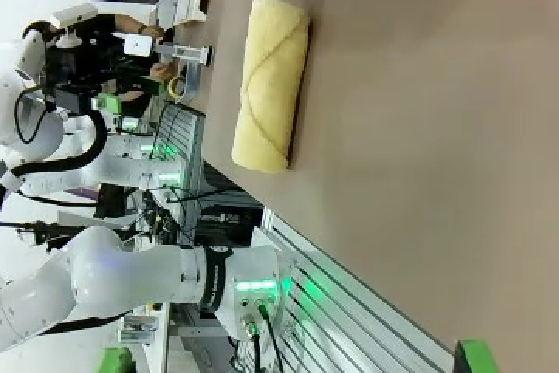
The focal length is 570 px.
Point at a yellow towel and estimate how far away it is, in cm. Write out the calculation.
Location: (276, 45)
Endpoints: (255, 169), (283, 2)
Apparent span = √((283 - 255)² + (169 - 2)²) = 169 px
Actual span ≈ 21.2 cm
Distance from the camera = focal length · actual span / apparent span = 570 · 21.2 / 169 = 71.5 cm
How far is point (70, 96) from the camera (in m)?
0.763
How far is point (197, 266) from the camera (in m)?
1.030
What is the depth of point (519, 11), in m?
0.363
